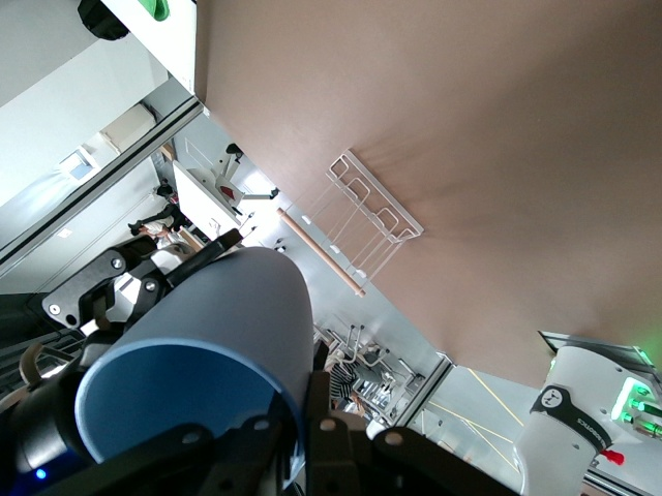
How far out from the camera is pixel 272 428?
11.6cm

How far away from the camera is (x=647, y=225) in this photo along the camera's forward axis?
453mm

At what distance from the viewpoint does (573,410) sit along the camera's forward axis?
2.150ft

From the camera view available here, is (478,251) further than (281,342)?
Yes

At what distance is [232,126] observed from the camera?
1.15 meters

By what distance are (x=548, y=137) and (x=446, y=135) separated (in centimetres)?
14.7

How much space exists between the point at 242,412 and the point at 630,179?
1.511 ft

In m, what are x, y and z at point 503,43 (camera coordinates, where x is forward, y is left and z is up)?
(0.415, -0.177, 0.215)

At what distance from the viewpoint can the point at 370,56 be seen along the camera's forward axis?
561 millimetres

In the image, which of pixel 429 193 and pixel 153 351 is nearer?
pixel 153 351

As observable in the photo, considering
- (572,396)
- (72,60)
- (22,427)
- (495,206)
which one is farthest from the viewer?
(72,60)

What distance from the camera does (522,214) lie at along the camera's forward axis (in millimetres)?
583

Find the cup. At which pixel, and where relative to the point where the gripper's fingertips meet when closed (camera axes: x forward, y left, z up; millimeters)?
(206, 332), offset (-43, 28, 35)

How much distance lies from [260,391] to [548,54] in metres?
0.41

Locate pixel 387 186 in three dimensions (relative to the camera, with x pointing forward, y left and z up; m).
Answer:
(0.794, -0.106, 0.125)

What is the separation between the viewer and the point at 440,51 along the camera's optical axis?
1.559ft

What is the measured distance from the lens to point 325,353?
248mm

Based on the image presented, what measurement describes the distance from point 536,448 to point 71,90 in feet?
9.92
